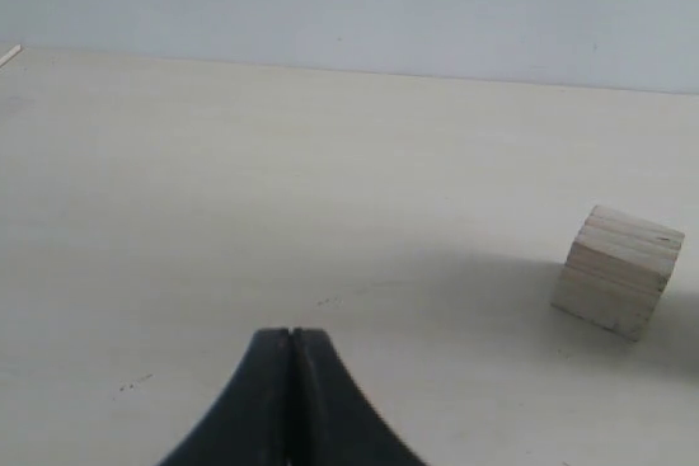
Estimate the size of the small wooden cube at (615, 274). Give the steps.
Physical size: about 6.6 cm
Endpoints: (596, 323), (638, 218)
Size in the image = sqrt((638 - 596)^2 + (323 - 218)^2) = 113 px
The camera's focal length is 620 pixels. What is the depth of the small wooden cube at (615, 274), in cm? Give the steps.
Depth = focal length * physical size / size in the image = 620 * 6.6 / 113 = 36.2 cm
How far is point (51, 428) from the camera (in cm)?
30.5
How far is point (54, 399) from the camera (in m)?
0.318
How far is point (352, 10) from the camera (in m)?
0.630
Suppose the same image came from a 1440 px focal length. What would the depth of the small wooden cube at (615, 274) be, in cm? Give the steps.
Depth = focal length * physical size / size in the image = 1440 * 6.6 / 113 = 84.1 cm
